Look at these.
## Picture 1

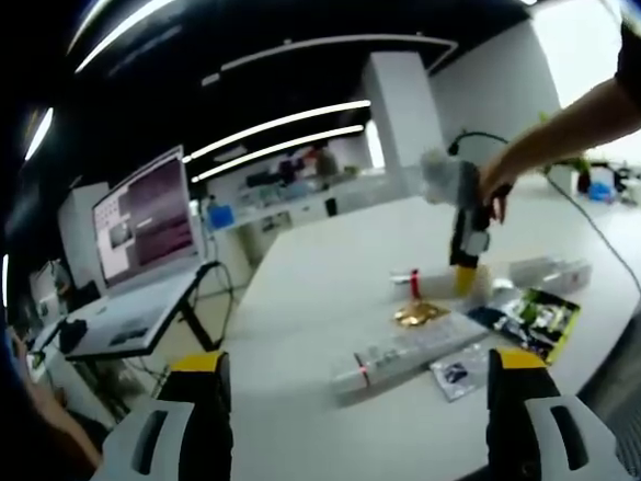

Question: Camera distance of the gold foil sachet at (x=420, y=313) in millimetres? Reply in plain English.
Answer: Measured from the camera, the gold foil sachet at (x=420, y=313) is 298 millimeters away.

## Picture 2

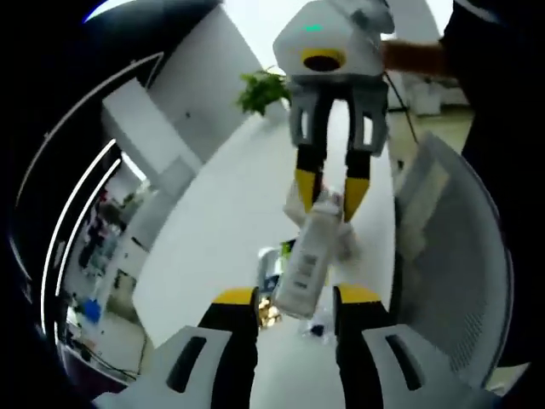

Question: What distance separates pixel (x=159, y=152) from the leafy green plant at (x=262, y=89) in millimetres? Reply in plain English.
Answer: The distance of pixel (x=159, y=152) from the leafy green plant at (x=262, y=89) is about 2096 millimeters.

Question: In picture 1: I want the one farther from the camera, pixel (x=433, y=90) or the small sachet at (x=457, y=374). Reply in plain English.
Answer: Looking at pixel (x=433, y=90) and the small sachet at (x=457, y=374), the one further back is pixel (x=433, y=90).

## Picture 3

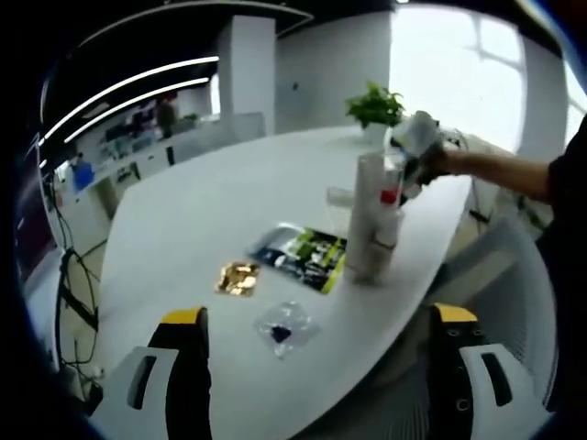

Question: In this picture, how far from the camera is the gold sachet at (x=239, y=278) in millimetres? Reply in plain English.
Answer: Looking through the camera, the gold sachet at (x=239, y=278) is about 283 millimeters away.

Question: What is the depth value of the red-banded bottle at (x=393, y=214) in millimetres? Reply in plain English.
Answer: In camera coordinates, the red-banded bottle at (x=393, y=214) has a depth of 208 millimeters.

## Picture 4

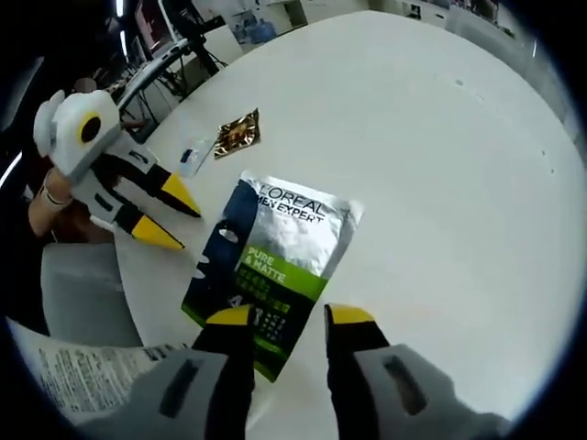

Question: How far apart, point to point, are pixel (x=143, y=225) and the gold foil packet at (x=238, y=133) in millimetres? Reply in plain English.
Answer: The 3D distance between pixel (x=143, y=225) and the gold foil packet at (x=238, y=133) comes to 157 millimeters.

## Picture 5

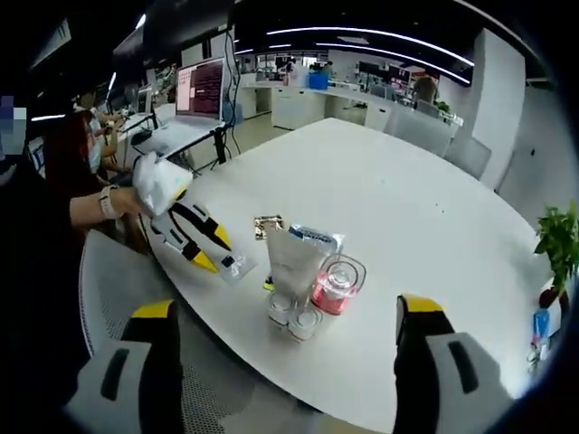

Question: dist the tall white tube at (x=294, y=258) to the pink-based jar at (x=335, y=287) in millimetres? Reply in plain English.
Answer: Between the tall white tube at (x=294, y=258) and the pink-based jar at (x=335, y=287), the distance is 44 millimeters.

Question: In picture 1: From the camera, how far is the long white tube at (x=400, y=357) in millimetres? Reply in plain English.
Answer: From the look of it, the long white tube at (x=400, y=357) is 207 millimeters from the camera.

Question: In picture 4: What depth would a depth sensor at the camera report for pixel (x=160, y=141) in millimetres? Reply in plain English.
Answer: Relative to the camera, pixel (x=160, y=141) sits at a depth of 302 millimeters.

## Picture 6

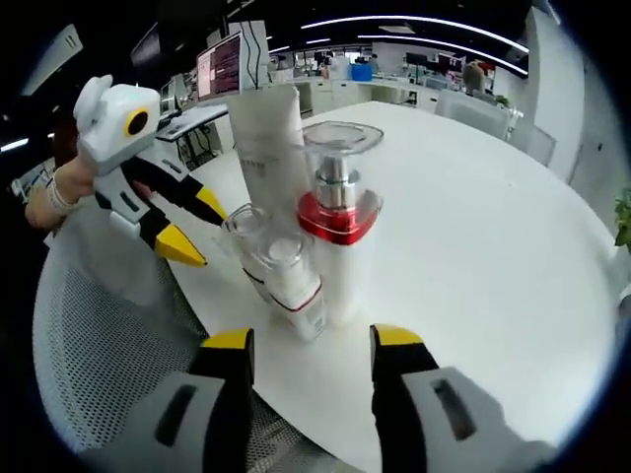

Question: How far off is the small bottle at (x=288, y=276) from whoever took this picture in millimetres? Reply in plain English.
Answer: From the lens, the small bottle at (x=288, y=276) is about 100 millimeters away.

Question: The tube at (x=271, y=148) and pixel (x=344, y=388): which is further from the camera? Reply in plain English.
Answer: Between the tube at (x=271, y=148) and pixel (x=344, y=388), the more distant from the lens is pixel (x=344, y=388).

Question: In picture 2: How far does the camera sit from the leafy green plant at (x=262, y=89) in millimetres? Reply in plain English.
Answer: From the look of it, the leafy green plant at (x=262, y=89) is 863 millimeters from the camera.

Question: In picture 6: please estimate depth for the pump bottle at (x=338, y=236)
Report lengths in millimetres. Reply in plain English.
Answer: The picture puts the pump bottle at (x=338, y=236) at a depth of 95 millimeters.

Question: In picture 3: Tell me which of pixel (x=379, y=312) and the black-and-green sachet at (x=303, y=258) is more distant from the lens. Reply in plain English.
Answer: When pixel (x=379, y=312) and the black-and-green sachet at (x=303, y=258) are compared by camera distance, the farther is the black-and-green sachet at (x=303, y=258).

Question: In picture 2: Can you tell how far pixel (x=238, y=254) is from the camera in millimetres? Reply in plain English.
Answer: The distance between the camera and pixel (x=238, y=254) comes out to 456 millimeters.

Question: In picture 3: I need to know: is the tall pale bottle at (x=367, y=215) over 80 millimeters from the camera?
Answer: Yes

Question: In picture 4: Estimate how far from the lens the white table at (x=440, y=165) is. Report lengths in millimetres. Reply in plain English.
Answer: The white table at (x=440, y=165) has a depth from the camera of 132 millimeters.

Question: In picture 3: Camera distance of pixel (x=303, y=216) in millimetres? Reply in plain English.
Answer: The distance between the lens and pixel (x=303, y=216) is 416 millimeters.

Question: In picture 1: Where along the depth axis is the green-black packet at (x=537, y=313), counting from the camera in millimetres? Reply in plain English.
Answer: The scene depth at the green-black packet at (x=537, y=313) is 188 millimeters.

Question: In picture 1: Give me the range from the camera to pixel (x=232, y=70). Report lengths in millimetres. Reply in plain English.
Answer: From the lens, pixel (x=232, y=70) is about 2323 millimeters away.

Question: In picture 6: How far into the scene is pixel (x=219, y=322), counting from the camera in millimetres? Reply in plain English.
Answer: The picture puts pixel (x=219, y=322) at a depth of 192 millimeters.

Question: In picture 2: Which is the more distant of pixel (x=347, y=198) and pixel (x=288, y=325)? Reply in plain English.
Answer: Out of pixel (x=347, y=198) and pixel (x=288, y=325), the one further from the camera is pixel (x=288, y=325).

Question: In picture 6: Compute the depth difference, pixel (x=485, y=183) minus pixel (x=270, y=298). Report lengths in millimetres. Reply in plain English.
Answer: Relative to the camera, pixel (x=485, y=183) is deeper than pixel (x=270, y=298) by 192 millimeters.

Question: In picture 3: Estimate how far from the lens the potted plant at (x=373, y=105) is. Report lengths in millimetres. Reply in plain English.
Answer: The distance between the camera and the potted plant at (x=373, y=105) comes out to 890 millimeters.

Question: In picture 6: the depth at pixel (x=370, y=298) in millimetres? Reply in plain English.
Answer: Along the camera's viewing axis, pixel (x=370, y=298) is 199 millimeters out.

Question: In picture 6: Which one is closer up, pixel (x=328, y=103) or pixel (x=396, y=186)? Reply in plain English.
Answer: Out of pixel (x=328, y=103) and pixel (x=396, y=186), closest to the camera is pixel (x=396, y=186).

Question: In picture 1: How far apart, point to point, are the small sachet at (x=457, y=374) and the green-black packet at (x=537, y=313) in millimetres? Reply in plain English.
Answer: distance from the small sachet at (x=457, y=374) to the green-black packet at (x=537, y=313) is roughly 145 millimeters

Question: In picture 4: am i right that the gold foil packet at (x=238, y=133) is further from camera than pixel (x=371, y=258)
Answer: Yes

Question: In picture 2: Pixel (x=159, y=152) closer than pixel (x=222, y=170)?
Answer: No

